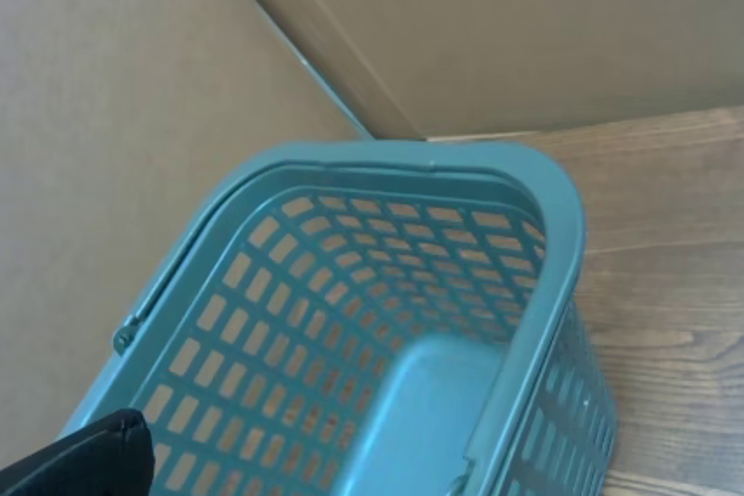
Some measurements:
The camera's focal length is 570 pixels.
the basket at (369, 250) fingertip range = 14.8 inches
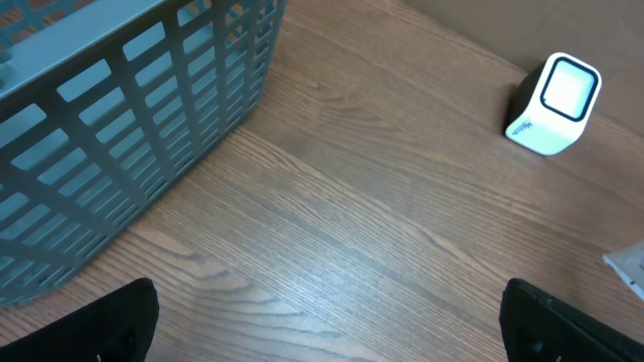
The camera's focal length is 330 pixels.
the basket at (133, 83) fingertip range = 6.6 inches
